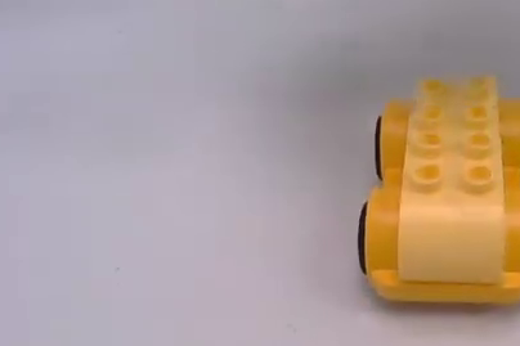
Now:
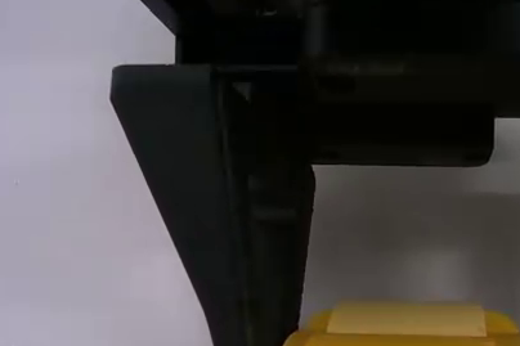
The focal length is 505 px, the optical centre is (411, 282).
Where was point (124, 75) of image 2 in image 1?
moved
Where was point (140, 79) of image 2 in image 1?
moved
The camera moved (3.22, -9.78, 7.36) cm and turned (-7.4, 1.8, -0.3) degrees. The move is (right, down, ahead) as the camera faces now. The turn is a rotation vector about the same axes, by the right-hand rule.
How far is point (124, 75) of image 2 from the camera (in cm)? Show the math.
Match in image 1: it moved, so can't triangulate
Depth ≈ 8.2 cm
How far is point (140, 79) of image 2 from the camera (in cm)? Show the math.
Match in image 1: it moved, so can't triangulate
Depth ≈ 8.2 cm
